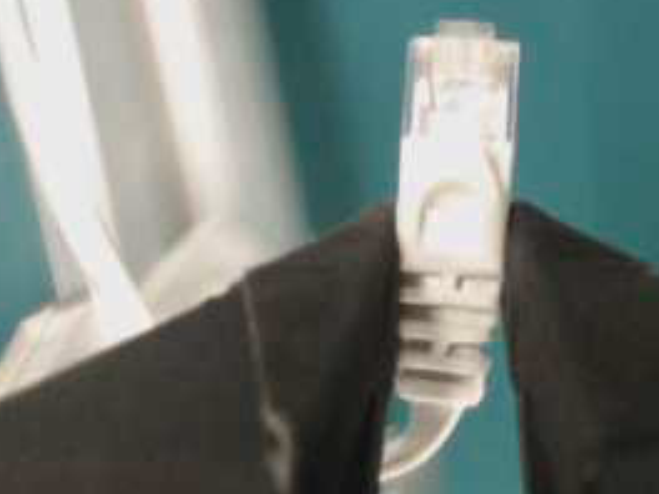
<question>is pixel 26,253 further away than 40 cm from cam</question>
<answer>No.</answer>
<question>distance pixel 26,253 and pixel 81,392
A rough figure will do. Tell me briefly.</question>
<answer>The segment joining pixel 26,253 and pixel 81,392 has a length of 16 cm.</answer>
<question>depth of pixel 645,43
A rough figure will do. Tell me briefly.</question>
<answer>Looking through the camera, pixel 645,43 is about 29 cm away.</answer>
<question>how far between pixel 525,228 and pixel 228,475
A rough figure will do. Tell me briefly.</question>
<answer>Between pixel 525,228 and pixel 228,475, the distance is 7 cm.</answer>
